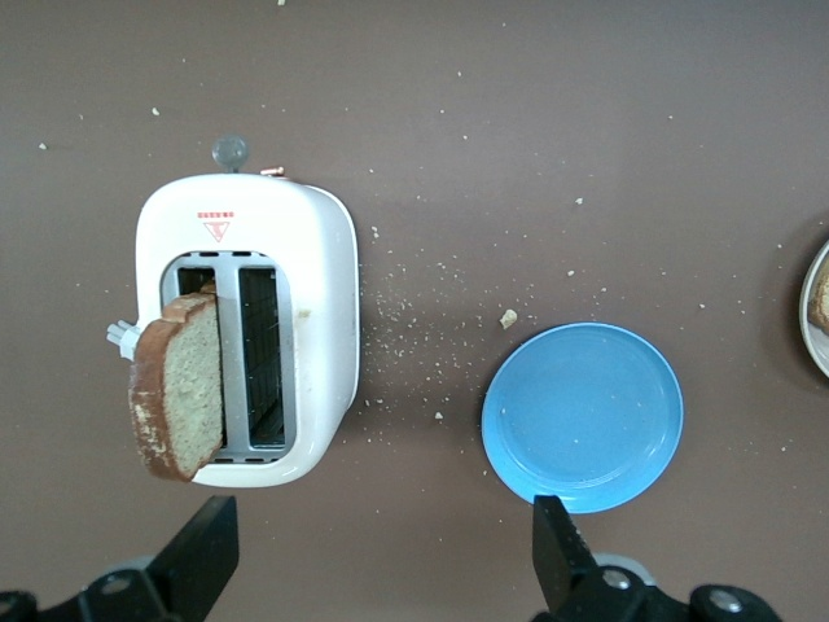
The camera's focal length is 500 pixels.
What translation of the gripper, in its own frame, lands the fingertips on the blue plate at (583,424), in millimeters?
179 mm to the right, then 79 mm down, then 345 mm forward
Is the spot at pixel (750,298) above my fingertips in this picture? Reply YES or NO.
YES
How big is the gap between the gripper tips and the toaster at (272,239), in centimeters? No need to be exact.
~22 cm
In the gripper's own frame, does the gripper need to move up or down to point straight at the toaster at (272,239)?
up
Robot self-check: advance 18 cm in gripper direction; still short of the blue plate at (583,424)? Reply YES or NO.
YES
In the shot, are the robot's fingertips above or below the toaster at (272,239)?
below
